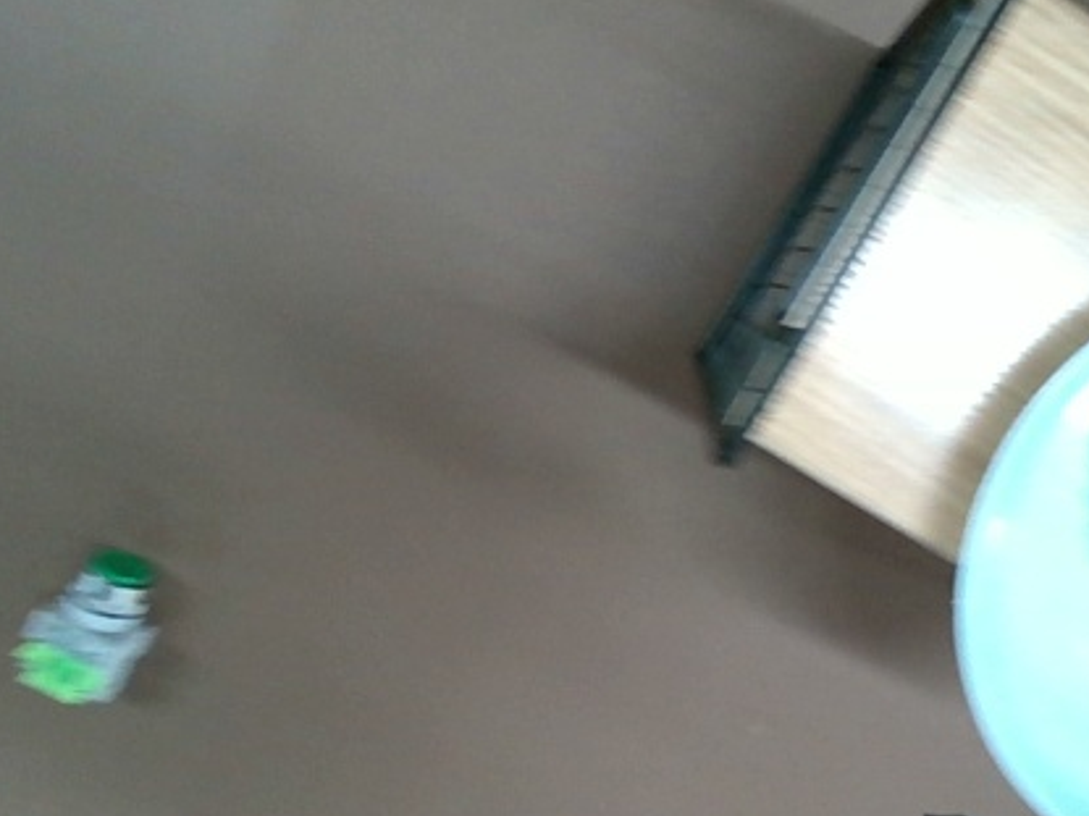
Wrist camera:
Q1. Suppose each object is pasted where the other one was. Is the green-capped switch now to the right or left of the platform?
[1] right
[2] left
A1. [1]

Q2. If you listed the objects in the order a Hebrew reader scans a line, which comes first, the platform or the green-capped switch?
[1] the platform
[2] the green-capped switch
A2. [1]

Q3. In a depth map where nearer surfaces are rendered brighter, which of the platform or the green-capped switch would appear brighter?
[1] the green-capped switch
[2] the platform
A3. [2]

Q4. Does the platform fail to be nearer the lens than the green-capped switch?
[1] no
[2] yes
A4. [1]

